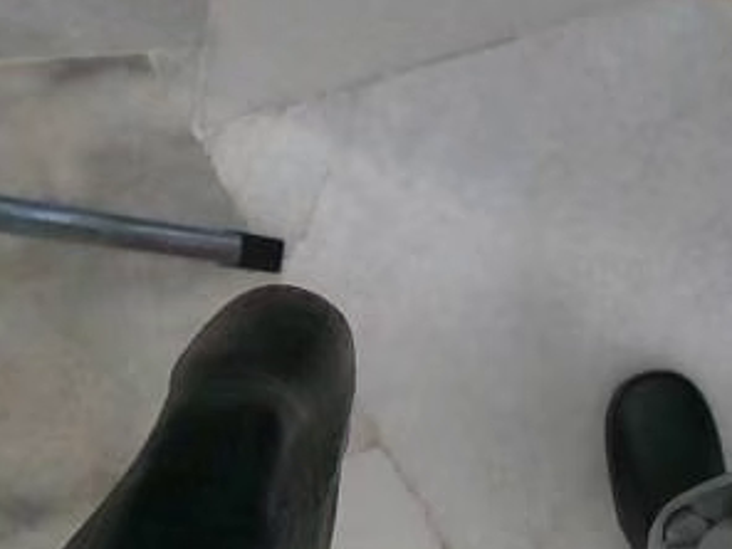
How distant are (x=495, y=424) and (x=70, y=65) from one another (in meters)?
0.34

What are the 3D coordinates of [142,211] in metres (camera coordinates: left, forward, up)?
(0.135, 0.627, 0.039)

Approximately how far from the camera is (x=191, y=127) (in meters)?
0.62

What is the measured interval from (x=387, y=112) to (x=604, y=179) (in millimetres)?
139

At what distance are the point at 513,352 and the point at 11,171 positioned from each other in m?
0.33

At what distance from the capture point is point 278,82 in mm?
617

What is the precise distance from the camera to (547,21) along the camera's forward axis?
0.59m

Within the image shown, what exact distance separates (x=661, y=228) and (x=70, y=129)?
36.8 cm

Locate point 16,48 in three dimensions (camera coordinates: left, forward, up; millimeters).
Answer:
(213, 640, 140)

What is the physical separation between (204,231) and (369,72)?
5.46 inches

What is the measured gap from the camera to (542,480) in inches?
23.34

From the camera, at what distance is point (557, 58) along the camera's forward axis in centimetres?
59.4

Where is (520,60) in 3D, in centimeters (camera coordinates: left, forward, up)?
(-9.5, 59.8, 13.0)

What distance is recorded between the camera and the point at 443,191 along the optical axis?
1.982ft

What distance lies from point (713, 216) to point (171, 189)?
331mm

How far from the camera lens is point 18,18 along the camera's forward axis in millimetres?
640

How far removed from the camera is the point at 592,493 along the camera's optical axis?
0.59 m

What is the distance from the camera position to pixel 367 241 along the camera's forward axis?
2.000 feet
